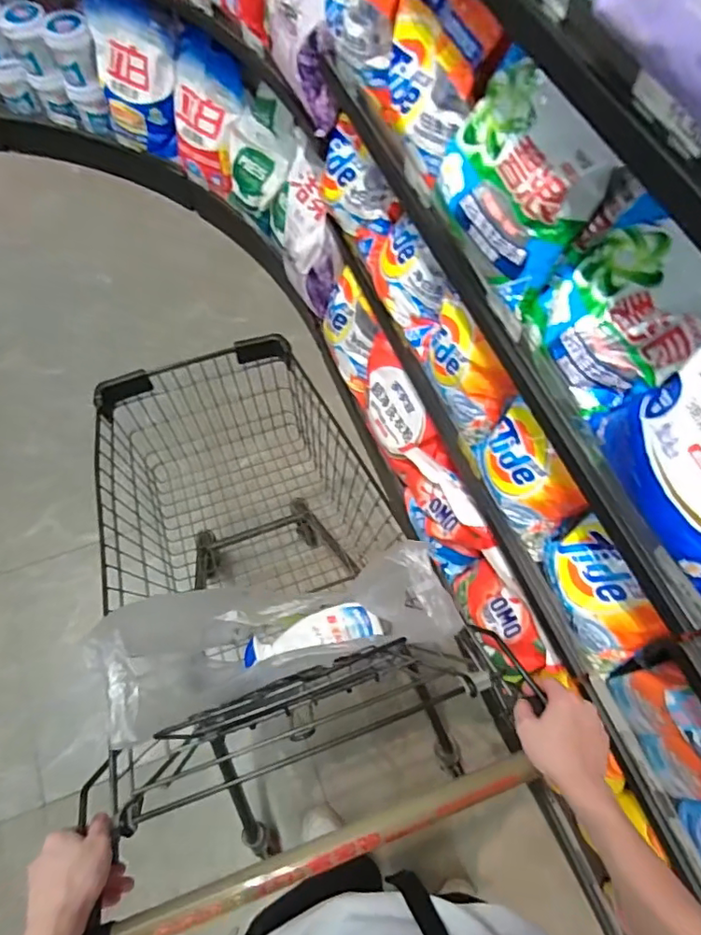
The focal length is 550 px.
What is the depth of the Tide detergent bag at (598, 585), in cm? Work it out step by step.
Endpoints: (559, 535), (634, 654)
Physical span ≈ 22.1 cm
Span in the image = √((634 − 559)² + (654 − 535)²) = 141 px
Depth = focal length × physical span / span in the image = 550 × 22.1 / 141 = 86.2 cm
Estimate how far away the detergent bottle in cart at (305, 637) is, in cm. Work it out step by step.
Endpoints: (243, 651), (380, 620)
Physical span ≈ 25.6 cm
Span in the image = √((380 − 243)² + (651 − 620)²) = 140 px
Depth = focal length × physical span / span in the image = 550 × 25.6 / 140 = 100.6 cm
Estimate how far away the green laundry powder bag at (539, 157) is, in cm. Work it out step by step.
Endpoints: (513, 50), (521, 293)
Physical span ≈ 31.1 cm
Span in the image = √((521 − 513)² + (293 − 50)²) = 243 px
Depth = focal length × physical span / span in the image = 550 × 31.1 / 243 = 70.4 cm
